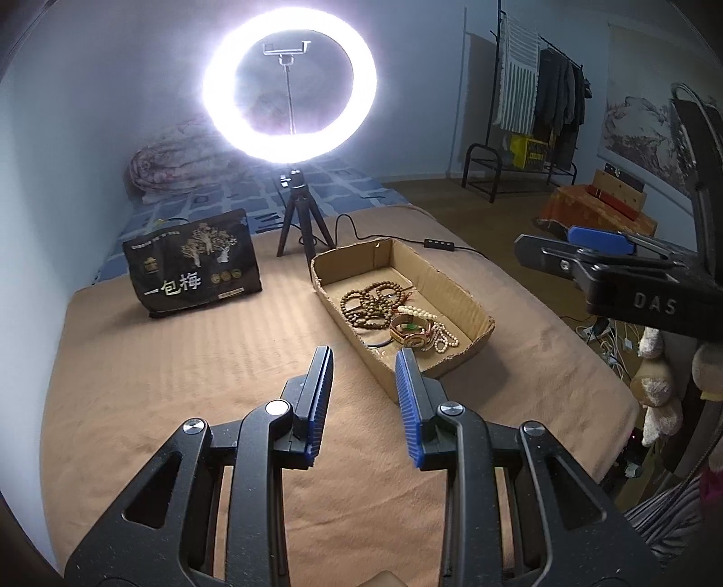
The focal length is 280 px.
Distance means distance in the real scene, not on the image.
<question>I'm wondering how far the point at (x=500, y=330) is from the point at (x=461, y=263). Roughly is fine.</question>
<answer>8 inches</answer>
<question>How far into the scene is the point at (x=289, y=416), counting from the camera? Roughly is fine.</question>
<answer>3 inches</answer>
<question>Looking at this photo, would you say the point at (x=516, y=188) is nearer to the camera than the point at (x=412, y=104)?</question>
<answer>no</answer>
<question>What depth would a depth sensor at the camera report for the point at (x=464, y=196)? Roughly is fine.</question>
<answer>73 inches</answer>
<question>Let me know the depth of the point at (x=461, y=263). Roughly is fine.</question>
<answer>22 inches</answer>
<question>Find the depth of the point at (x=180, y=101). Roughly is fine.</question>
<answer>37 inches</answer>
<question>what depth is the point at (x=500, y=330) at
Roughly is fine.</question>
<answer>16 inches</answer>
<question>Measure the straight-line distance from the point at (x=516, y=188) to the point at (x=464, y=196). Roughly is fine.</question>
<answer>27 inches</answer>
